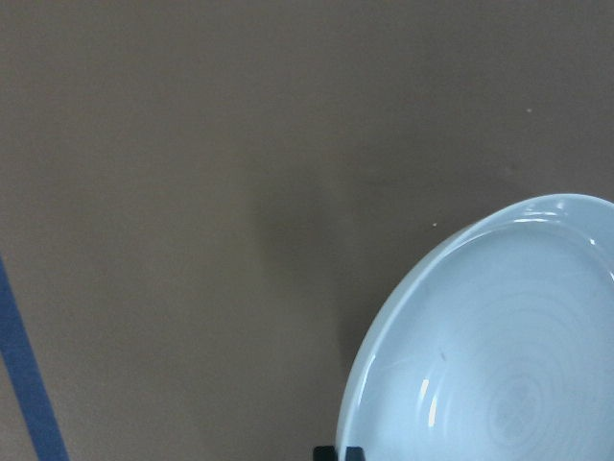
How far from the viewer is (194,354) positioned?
180 millimetres

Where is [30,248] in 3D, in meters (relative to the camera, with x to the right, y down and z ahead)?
(-0.099, 0.003, 0.161)

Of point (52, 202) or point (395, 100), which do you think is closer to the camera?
point (52, 202)

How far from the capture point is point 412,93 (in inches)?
7.40

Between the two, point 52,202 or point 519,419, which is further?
point 519,419

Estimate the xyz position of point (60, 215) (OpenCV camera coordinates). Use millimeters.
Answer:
(-88, -8, 162)

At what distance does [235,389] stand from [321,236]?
7.2cm

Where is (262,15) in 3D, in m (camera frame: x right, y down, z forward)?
(-0.017, -0.084, 0.170)

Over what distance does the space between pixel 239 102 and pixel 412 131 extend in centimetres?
7.2

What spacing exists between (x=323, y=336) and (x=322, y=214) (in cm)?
5.2

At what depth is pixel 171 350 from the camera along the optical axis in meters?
0.177

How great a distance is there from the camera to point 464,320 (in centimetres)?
17.0

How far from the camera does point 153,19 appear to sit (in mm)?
161

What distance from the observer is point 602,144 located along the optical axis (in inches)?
8.39

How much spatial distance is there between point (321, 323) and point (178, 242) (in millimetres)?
67

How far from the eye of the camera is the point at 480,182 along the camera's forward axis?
201 mm

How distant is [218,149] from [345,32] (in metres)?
0.068

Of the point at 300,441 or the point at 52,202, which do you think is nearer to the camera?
the point at 52,202

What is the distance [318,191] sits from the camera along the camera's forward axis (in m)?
0.184

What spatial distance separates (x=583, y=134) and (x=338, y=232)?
12.7 cm

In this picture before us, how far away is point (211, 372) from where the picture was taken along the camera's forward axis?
0.182 metres
